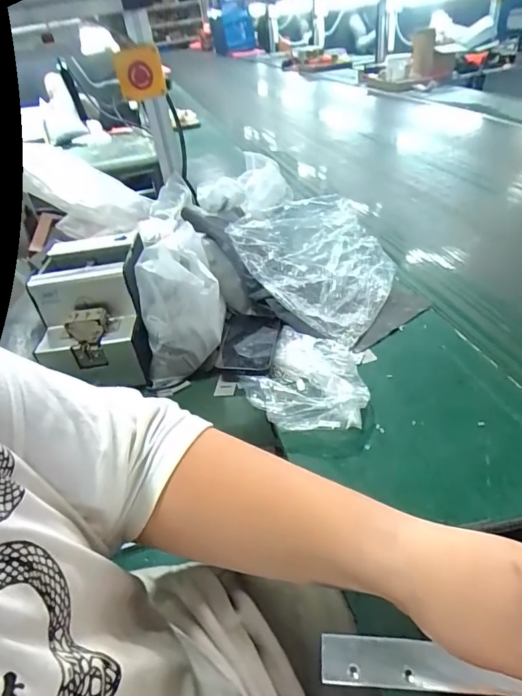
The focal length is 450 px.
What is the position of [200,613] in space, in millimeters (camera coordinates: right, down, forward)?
(-62, 271, 460)

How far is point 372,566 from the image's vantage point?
0.860 ft

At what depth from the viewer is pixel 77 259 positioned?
0.627 meters

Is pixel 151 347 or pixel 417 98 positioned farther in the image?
pixel 417 98

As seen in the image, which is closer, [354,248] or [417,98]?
[354,248]

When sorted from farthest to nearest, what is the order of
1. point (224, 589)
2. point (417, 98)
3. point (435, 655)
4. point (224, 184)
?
point (417, 98) → point (224, 184) → point (224, 589) → point (435, 655)

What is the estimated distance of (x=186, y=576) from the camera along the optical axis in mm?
492

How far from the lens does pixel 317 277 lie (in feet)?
2.429

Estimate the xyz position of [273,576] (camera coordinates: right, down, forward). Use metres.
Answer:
(0.008, 0.157, 0.311)

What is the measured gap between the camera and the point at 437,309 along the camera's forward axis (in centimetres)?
67.7

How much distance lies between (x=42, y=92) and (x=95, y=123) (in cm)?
25.2

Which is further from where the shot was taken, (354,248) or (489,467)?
(354,248)

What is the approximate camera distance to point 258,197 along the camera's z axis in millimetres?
1045

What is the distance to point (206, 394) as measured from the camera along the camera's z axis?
584 millimetres

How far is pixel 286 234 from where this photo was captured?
0.744m

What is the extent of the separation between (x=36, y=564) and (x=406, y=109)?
98.35 inches

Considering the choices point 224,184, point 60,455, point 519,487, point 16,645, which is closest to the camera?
point 16,645

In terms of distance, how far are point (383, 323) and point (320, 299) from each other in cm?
10.9

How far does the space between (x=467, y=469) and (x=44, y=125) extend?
232.8 cm

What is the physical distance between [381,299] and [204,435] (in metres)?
0.448

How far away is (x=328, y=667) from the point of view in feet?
0.861

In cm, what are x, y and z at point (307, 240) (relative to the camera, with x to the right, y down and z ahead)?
(7.7, -17.8, 75.0)

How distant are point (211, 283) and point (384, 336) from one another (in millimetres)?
256
